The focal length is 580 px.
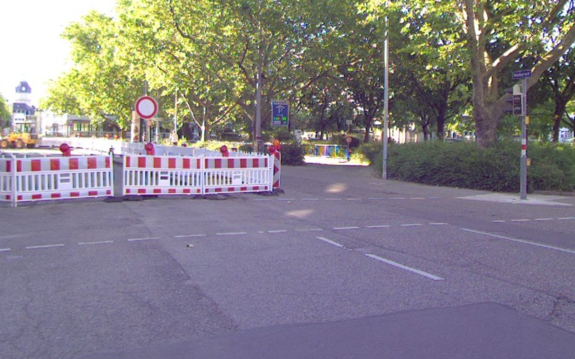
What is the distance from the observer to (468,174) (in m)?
19.0

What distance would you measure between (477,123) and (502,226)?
9814mm

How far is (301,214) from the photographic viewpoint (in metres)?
11.8

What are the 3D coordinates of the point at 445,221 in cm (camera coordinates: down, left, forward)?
(75, -301, 1120)

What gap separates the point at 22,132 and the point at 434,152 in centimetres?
5191

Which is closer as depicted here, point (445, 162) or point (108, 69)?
point (445, 162)

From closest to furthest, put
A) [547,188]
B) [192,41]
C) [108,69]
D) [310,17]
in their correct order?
[547,188] → [310,17] → [192,41] → [108,69]

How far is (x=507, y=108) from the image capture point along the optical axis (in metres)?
16.7

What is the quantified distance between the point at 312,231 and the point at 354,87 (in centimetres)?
3682

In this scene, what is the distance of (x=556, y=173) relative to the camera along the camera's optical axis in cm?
1774

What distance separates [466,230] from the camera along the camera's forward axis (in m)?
10.0

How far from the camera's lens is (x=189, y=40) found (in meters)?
32.6

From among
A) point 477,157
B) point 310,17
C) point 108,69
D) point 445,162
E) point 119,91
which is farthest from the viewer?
point 119,91

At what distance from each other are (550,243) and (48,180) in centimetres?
1680

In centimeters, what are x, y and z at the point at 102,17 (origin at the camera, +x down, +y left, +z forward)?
(-1968, 2351, 7130)

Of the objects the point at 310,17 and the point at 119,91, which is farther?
the point at 119,91

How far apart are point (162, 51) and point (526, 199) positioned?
32.1 metres

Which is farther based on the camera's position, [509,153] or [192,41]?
[192,41]

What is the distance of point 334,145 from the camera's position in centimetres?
4193

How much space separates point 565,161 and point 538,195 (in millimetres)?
2933

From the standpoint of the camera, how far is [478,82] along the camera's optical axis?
64.6 ft

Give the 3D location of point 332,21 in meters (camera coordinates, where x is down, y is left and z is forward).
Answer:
(-8.55, -2.53, 31.99)

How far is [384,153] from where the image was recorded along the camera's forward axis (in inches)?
964
